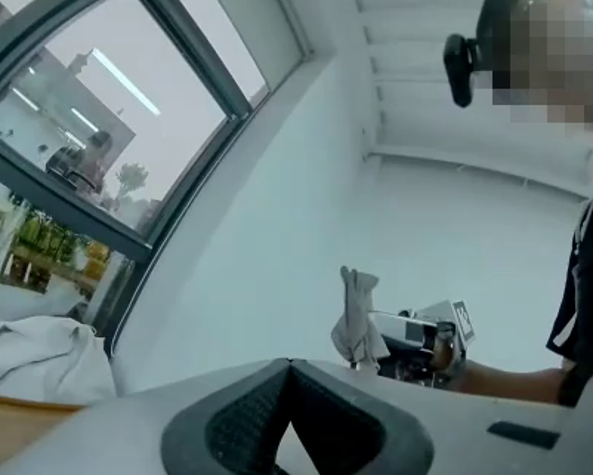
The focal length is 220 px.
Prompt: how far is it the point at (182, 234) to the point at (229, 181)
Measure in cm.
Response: About 28.3 cm apart.

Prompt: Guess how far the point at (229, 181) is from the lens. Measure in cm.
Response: Around 86.0 cm.

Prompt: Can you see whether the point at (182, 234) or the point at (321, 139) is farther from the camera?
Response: I think the point at (321, 139).

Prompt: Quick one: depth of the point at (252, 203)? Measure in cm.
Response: Estimated at 87.8 cm.

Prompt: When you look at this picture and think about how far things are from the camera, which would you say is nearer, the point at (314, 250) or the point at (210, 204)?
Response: The point at (210, 204), I think.

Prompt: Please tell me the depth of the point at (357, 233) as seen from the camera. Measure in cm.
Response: That's 169.9 cm.

